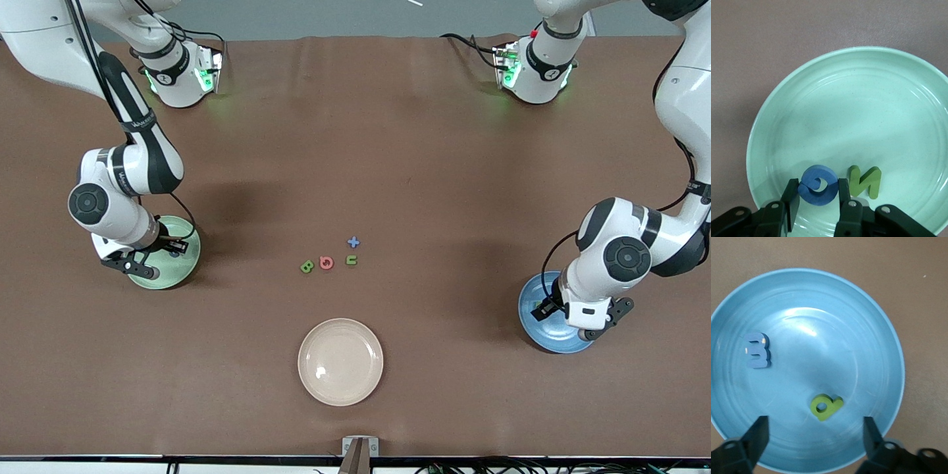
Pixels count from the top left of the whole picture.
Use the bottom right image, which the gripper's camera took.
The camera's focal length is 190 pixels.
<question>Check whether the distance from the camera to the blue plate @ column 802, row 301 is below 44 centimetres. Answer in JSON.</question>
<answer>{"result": true}</answer>
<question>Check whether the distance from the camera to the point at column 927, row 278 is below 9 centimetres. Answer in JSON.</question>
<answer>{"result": false}</answer>
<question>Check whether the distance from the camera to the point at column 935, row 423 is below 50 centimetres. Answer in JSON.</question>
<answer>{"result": true}</answer>
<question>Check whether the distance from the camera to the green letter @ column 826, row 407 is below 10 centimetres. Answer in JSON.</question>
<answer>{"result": false}</answer>
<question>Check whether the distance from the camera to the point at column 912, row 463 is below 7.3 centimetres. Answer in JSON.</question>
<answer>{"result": false}</answer>
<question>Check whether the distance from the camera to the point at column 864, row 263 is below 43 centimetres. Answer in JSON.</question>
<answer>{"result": true}</answer>
